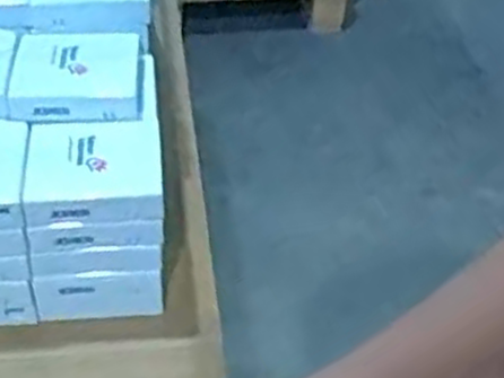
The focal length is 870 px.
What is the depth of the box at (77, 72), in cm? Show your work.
Edge pixels: (9, 78), (142, 78)
Physical size ≈ 9.3 cm
Size in the image = 142 - 9 = 133 px
Depth = focal length · physical size / size in the image = 870 · 9.3 / 133 = 60.8 cm
